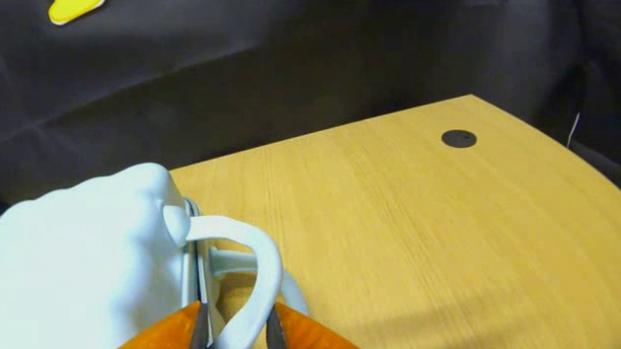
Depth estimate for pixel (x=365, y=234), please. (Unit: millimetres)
Around 290 millimetres.
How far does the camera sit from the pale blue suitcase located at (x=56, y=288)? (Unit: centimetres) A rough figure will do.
11 centimetres.
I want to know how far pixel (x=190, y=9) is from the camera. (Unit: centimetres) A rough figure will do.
Around 33 centimetres.
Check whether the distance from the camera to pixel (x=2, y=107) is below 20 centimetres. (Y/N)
N
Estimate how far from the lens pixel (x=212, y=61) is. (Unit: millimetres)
The camera is 380 millimetres from pixel (x=212, y=61).
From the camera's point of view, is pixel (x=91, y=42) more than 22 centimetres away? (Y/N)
Y
